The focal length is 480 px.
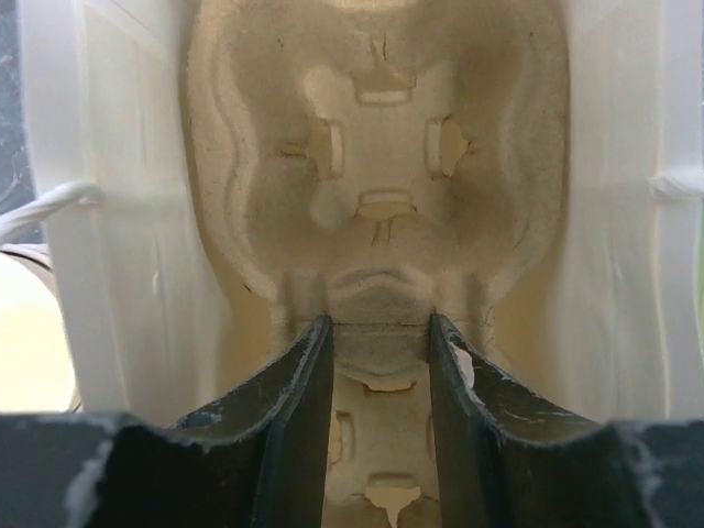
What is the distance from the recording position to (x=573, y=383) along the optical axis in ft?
0.44

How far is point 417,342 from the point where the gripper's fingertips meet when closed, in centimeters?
1.3

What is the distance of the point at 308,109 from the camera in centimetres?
15.4

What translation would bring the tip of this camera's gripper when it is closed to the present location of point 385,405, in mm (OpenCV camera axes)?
(2, 29, 11)

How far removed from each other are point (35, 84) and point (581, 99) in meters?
0.13

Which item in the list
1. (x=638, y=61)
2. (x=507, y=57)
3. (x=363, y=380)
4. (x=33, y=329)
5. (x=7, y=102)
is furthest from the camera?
(x=7, y=102)

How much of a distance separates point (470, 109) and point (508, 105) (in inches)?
0.53

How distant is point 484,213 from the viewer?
0.475 feet

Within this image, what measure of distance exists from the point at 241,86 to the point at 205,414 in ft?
0.34

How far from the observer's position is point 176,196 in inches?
5.50

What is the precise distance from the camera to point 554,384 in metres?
0.14

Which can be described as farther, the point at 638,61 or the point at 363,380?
the point at 363,380

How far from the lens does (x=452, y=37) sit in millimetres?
138

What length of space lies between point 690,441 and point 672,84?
0.327ft

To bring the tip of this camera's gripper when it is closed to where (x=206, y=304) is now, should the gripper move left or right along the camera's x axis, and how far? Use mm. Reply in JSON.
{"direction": "left", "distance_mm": 54}

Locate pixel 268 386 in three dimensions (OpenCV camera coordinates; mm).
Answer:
(-15, 23, 89)

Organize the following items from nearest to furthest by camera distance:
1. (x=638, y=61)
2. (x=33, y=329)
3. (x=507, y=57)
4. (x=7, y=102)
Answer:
1. (x=638, y=61)
2. (x=507, y=57)
3. (x=33, y=329)
4. (x=7, y=102)

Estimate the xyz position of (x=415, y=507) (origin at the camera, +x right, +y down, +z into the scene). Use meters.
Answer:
(0.022, 0.086, 0.165)

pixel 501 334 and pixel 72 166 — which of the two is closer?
pixel 72 166

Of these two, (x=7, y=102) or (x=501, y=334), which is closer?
(x=501, y=334)

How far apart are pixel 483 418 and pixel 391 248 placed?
0.280 feet

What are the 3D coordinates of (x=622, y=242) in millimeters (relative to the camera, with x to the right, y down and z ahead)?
(67, -5, 113)

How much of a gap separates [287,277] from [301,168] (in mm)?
36

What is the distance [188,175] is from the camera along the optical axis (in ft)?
0.48

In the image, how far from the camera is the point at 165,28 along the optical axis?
0.13m

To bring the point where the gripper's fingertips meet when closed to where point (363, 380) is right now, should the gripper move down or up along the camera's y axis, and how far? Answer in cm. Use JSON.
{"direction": "down", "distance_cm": 1.8}

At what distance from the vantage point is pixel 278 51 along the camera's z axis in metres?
0.15
